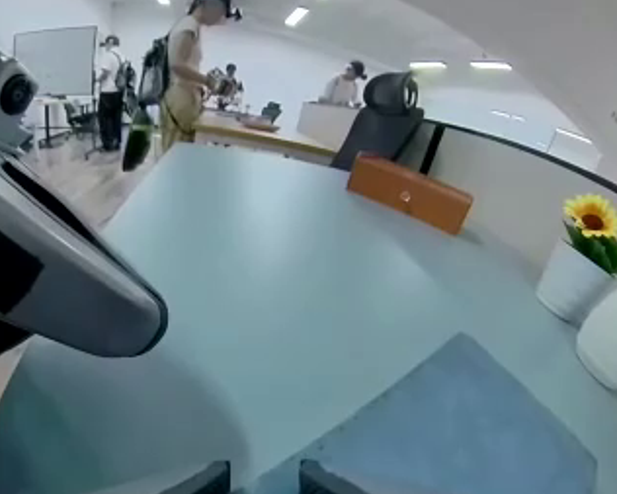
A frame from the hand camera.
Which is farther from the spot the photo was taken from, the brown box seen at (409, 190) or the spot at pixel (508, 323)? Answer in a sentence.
Comparing how far the brown box seen at (409, 190) and the spot at pixel (508, 323) are from the camera, the farther is the brown box seen at (409, 190).
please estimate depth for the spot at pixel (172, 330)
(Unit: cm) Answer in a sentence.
The spot at pixel (172, 330) appears at a camera distance of 15.5 cm.
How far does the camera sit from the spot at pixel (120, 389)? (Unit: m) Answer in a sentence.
The distance between the lens and the spot at pixel (120, 389) is 0.110 m.
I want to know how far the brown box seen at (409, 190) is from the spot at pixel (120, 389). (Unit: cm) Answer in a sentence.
distance from the brown box seen at (409, 190) to the spot at pixel (120, 389) is roughly 58.8 cm
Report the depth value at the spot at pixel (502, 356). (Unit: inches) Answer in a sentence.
Seen from the camera, the spot at pixel (502, 356) lies at a depth of 9.3 in.
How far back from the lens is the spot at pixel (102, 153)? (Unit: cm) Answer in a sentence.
Looking through the camera, the spot at pixel (102, 153) is about 345.4 cm away.
